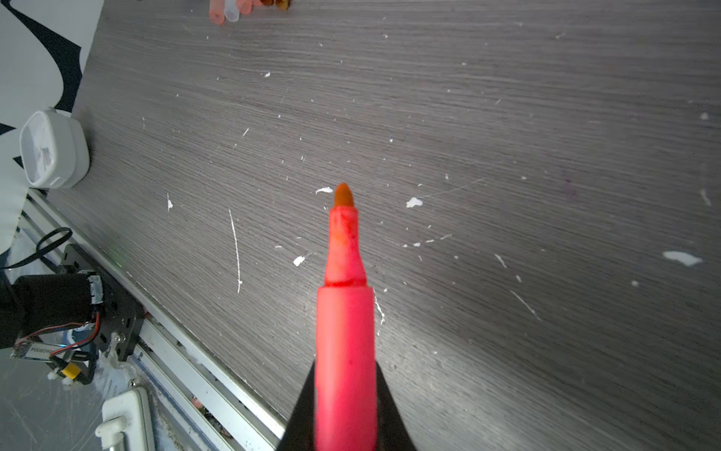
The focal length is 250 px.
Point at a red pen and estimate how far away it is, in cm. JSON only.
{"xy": [346, 417], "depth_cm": 5.9}
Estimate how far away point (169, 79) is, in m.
0.322
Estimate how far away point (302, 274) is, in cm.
21.5
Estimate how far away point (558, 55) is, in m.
0.157
